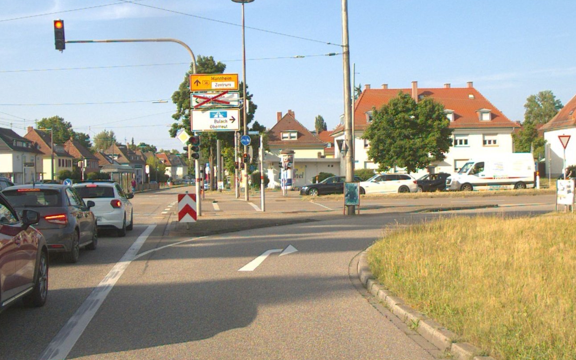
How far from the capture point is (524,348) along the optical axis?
5.72 m

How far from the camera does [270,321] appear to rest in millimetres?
7839

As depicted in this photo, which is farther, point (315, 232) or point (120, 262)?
point (315, 232)

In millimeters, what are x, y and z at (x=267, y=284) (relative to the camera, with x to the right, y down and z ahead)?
(-307, 1469, 10636)

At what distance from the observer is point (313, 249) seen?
52.0ft

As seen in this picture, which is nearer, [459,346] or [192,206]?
[459,346]

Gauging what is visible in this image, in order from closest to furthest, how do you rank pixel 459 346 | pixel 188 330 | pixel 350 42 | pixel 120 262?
pixel 459 346, pixel 188 330, pixel 120 262, pixel 350 42

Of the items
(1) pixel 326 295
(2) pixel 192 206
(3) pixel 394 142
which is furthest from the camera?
(3) pixel 394 142

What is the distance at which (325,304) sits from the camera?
887 centimetres

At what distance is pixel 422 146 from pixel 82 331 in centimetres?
6395

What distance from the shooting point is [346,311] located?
8.32 m

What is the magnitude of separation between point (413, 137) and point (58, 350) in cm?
6552

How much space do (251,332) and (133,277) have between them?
4640 mm

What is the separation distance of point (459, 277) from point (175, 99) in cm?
7084

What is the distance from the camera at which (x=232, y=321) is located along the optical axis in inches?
307

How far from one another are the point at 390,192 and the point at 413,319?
36.1m

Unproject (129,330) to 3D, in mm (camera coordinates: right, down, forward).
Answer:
(-1625, 1478, 7364)

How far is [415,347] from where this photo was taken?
6.63 m

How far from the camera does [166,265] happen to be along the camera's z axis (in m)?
13.1

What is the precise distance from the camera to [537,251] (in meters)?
13.0

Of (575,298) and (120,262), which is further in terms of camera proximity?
(120,262)

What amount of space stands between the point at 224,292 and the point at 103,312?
6.45ft

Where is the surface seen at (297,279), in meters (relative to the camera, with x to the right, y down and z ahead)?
(0.15, 1.47, 11.11)
